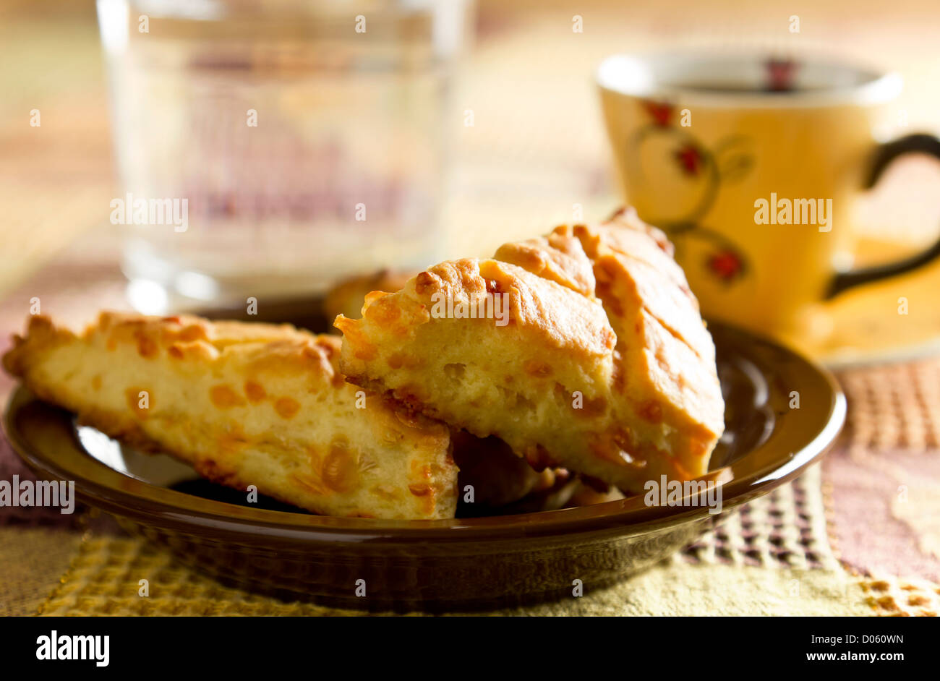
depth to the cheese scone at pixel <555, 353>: 34.2 centimeters.
